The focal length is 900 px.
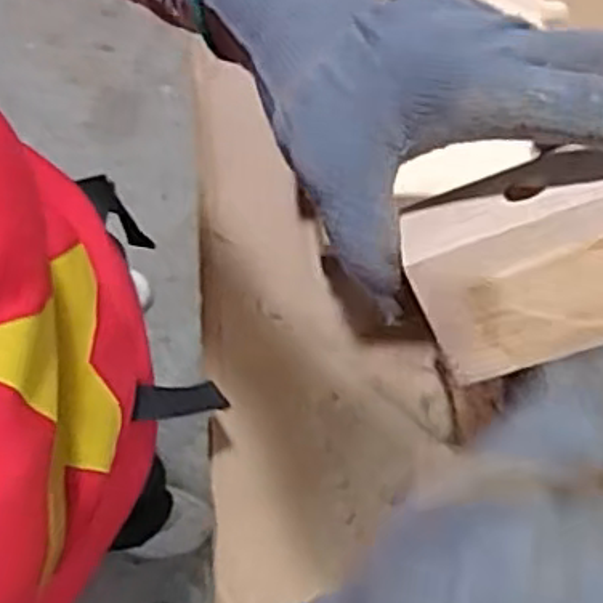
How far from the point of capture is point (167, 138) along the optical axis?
55.55 inches

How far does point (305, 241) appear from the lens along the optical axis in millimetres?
594

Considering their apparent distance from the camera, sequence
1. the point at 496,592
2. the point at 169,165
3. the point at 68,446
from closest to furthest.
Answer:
the point at 496,592 → the point at 68,446 → the point at 169,165

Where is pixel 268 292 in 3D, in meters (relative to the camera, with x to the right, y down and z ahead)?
(-0.022, -0.007, 0.590)

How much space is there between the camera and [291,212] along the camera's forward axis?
0.59 metres

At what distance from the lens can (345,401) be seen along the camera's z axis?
58.7 cm

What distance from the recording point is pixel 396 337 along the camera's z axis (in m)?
0.59

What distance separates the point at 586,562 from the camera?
24.4cm

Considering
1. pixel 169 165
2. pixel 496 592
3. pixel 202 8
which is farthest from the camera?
pixel 169 165

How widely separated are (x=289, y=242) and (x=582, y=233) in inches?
13.51

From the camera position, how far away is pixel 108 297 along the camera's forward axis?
1.499 feet

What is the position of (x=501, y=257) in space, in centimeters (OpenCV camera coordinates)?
(5.9, -1.4, 26.8)

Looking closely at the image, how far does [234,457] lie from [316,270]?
0.13 m

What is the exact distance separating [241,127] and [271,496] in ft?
0.79

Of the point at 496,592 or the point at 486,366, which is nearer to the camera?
the point at 496,592

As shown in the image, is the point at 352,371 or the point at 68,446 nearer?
the point at 68,446

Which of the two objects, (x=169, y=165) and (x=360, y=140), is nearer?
(x=360, y=140)

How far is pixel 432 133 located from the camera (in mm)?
266

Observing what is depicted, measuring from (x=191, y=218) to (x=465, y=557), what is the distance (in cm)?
118.7

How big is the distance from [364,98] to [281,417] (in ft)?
1.14

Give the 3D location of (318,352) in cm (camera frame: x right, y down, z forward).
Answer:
(1.0, 3.2, 58.9)

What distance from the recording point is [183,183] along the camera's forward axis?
54.92 inches

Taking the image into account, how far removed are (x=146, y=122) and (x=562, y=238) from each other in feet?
4.01
